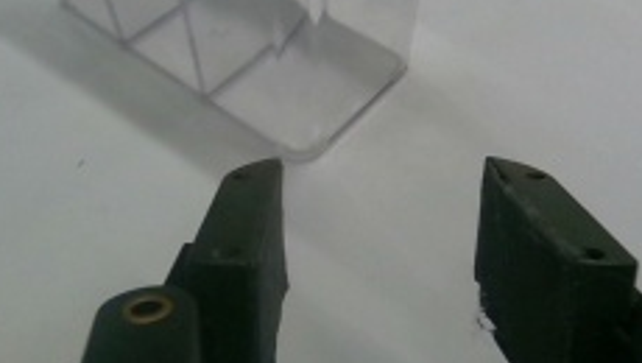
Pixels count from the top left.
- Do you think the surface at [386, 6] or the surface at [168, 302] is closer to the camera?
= surface at [168, 302]
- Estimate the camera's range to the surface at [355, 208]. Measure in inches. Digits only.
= 6.9
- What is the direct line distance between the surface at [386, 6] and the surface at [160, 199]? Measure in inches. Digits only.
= 3.4
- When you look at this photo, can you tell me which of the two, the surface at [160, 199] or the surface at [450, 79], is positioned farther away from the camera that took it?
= surface at [450, 79]
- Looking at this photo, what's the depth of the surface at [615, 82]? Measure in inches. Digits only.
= 8.1
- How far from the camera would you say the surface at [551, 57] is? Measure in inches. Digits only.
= 8.3
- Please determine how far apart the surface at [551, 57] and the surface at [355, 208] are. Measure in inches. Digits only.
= 3.7
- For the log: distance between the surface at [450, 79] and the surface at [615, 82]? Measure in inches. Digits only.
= 2.2
